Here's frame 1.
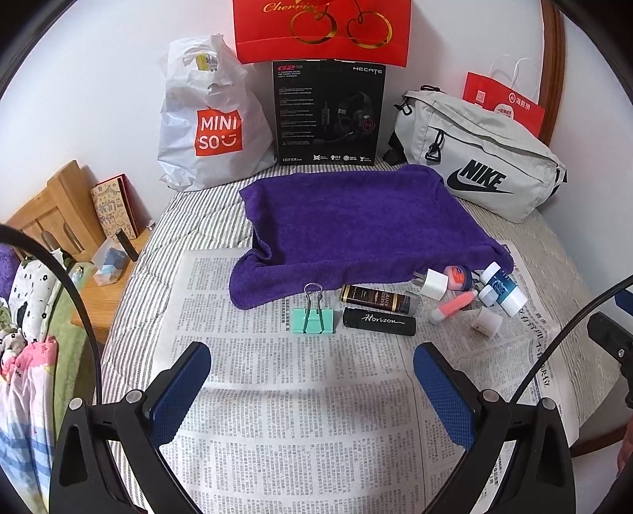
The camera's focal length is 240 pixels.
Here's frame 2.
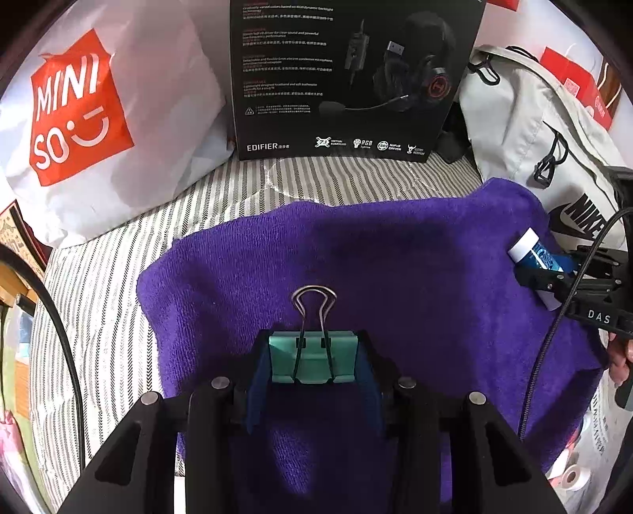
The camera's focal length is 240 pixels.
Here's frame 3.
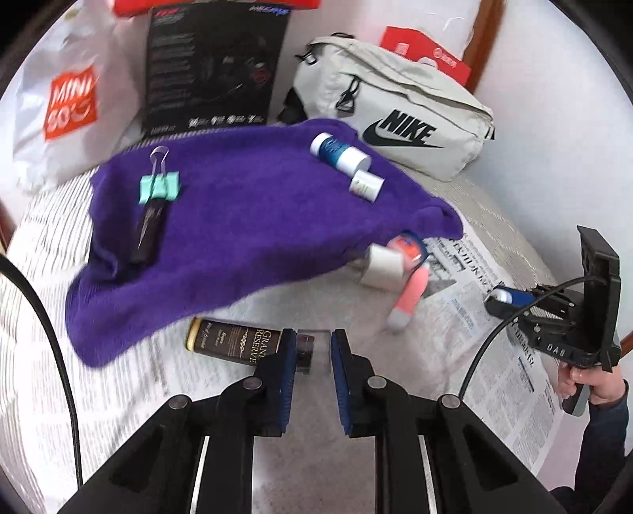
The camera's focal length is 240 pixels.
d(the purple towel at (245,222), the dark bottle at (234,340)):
11.2 centimeters
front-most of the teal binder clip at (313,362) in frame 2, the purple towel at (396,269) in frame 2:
The teal binder clip
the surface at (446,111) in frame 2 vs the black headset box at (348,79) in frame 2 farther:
The surface at (446,111) in frame 2
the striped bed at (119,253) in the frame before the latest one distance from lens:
15.0 centimeters
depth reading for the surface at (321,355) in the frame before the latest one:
10.9 centimeters
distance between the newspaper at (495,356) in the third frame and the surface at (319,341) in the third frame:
17.9 centimeters
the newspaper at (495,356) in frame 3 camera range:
17.6 centimeters
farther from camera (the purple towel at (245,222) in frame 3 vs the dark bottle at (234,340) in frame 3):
The purple towel
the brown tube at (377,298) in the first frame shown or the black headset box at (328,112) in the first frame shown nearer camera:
The brown tube
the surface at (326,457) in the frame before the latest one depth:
9.6 centimeters
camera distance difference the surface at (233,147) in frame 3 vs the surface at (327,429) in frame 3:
13.9 centimeters
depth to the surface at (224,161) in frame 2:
20.3 centimeters
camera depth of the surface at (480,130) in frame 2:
20.1 centimeters
